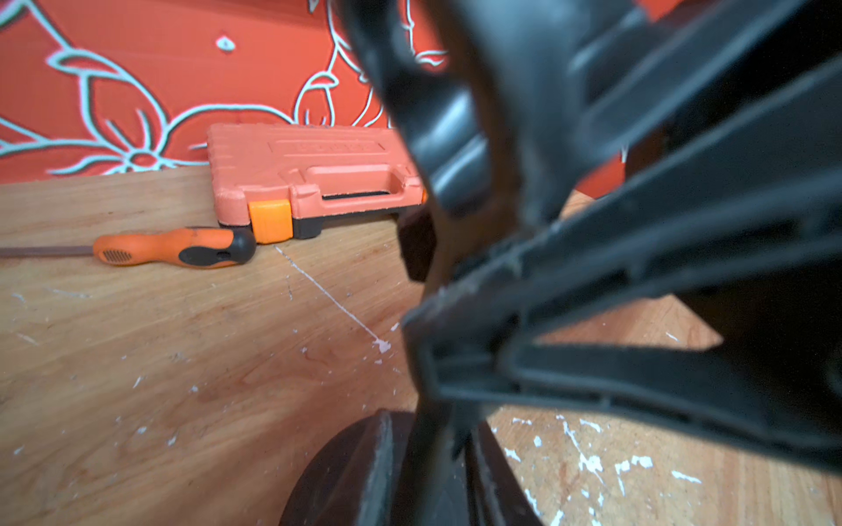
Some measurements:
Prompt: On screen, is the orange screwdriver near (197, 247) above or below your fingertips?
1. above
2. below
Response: 1

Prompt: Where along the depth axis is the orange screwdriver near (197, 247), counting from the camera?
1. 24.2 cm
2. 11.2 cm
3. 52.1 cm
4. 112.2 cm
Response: 1

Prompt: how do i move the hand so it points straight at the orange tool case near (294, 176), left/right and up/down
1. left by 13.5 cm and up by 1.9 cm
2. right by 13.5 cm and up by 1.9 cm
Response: 1

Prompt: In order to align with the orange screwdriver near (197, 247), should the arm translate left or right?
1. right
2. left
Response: 2

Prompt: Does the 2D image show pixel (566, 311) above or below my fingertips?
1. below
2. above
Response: 2

